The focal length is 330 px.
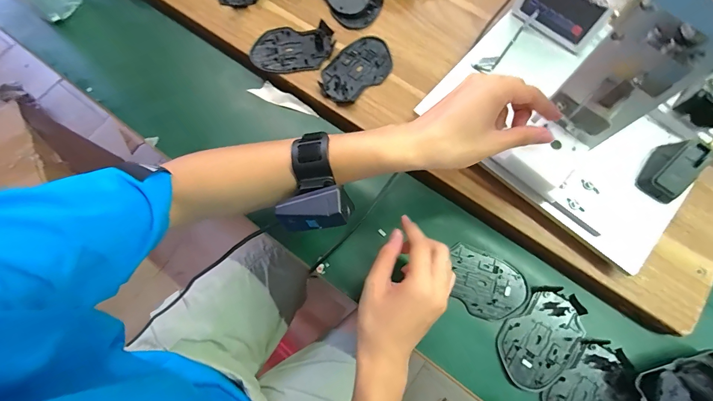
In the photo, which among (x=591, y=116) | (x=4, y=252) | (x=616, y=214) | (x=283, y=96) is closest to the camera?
(x=4, y=252)

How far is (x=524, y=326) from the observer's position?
390 mm

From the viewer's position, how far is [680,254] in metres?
0.389

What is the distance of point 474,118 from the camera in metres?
0.288

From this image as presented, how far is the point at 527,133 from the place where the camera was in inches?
12.11

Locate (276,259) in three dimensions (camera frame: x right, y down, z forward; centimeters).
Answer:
(-13.8, 10.3, 58.0)

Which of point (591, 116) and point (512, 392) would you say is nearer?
point (591, 116)

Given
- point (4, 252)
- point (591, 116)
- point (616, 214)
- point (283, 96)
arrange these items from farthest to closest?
point (283, 96)
point (616, 214)
point (591, 116)
point (4, 252)

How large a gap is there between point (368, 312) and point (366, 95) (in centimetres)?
28.0

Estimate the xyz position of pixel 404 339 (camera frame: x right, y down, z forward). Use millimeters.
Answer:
(45, 130, 312)

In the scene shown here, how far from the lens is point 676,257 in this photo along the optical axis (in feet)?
1.273

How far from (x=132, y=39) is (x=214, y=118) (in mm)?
180

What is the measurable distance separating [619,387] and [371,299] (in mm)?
302

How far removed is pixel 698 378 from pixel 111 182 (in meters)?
0.620

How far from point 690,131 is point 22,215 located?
64.2cm

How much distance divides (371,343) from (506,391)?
180 mm

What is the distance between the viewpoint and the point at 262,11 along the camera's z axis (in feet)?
1.611

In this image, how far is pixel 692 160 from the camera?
0.359 meters

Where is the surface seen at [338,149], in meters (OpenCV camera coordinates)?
(-0.017, -0.046, 0.304)

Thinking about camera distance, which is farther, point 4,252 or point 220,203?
point 220,203

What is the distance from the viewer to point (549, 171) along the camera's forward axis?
35.9cm

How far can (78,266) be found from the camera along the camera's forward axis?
9.86 inches

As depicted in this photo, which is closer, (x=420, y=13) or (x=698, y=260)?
(x=698, y=260)
